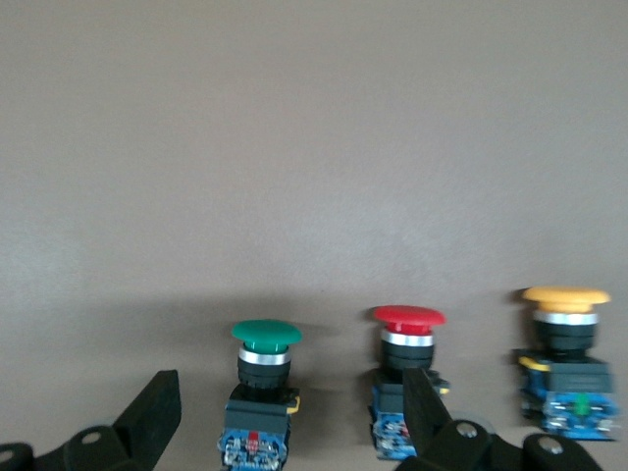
Right now, the green cap at <265, 336> is 4 centimetres from the gripper tips.
